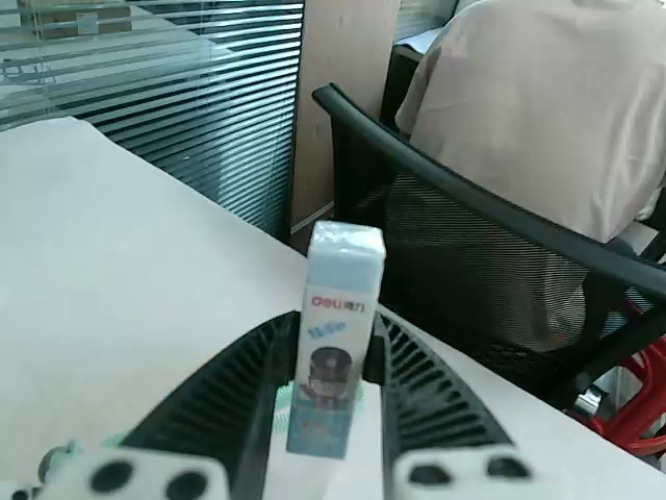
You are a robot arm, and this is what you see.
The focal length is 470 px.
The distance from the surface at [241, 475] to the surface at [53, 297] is 47.1 centimeters.
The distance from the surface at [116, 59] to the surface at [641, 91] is 79.3 centimeters.
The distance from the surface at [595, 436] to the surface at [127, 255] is 54.6 centimeters.
